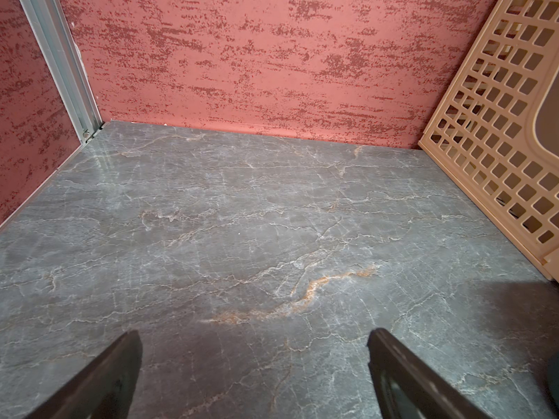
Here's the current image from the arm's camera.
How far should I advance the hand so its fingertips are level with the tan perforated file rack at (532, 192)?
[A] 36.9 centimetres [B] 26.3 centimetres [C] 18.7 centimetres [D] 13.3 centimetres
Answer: C
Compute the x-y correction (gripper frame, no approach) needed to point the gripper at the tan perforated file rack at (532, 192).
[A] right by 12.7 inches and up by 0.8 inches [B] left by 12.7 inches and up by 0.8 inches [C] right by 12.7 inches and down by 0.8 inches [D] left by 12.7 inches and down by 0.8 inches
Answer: C
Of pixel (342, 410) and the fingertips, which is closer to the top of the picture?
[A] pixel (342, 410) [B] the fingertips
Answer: B
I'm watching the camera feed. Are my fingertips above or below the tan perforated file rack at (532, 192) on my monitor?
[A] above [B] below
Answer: B
